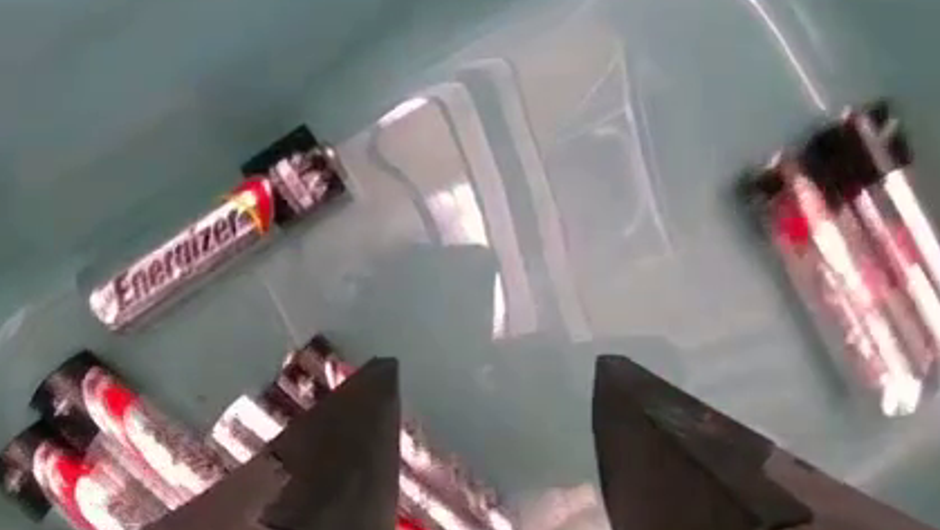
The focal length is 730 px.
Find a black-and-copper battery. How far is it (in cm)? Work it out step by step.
Position in the image: (824, 250)
Edge pixels: (772, 161), (913, 409)
Span in the image = sqrt((913 - 772)**2 + (409 - 161)**2) = 285 px
Physical span ~ 5.4 cm
Distance from the camera = focal length * physical span / span in the image = 730 * 5.4 / 285 = 13.8 cm
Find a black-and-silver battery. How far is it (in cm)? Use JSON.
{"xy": [858, 149], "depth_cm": 13.9}
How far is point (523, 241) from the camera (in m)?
0.140
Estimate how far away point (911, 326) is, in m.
0.139
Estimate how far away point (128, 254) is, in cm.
13.6
